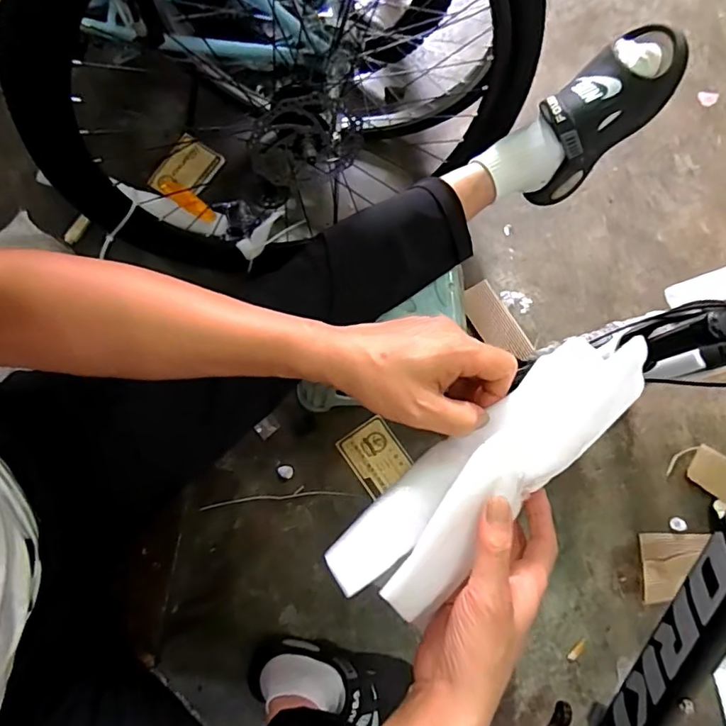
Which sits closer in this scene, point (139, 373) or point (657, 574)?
point (139, 373)

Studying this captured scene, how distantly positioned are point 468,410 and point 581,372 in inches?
3.34

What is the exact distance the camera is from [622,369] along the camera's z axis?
36.3cm

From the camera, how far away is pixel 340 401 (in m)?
0.855

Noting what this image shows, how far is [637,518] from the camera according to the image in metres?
0.894

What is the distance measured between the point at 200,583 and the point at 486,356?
2.249 feet

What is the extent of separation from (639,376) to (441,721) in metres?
0.265

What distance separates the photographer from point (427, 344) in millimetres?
352

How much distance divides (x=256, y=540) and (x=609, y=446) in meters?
0.640

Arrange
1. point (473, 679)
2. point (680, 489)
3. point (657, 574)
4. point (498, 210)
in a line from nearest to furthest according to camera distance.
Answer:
1. point (473, 679)
2. point (657, 574)
3. point (680, 489)
4. point (498, 210)

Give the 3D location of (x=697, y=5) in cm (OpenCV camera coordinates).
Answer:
(77.9, -83.1, 120.3)

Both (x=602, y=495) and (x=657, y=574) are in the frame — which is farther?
(x=602, y=495)

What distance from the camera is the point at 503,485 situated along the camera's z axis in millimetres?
364

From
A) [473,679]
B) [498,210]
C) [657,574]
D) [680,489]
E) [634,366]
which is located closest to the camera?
[473,679]

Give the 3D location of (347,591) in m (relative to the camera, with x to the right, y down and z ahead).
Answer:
(-0.010, 0.143, 0.324)

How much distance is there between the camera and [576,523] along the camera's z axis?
0.888 metres

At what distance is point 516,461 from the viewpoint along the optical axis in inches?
14.54

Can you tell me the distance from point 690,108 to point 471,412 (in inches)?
45.88

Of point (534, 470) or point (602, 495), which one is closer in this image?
point (534, 470)

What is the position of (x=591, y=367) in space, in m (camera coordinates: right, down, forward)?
(0.159, 0.003, 0.360)

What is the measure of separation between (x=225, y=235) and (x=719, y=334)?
0.740 meters

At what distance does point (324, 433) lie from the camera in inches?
35.59

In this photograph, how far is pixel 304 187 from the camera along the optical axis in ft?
3.253
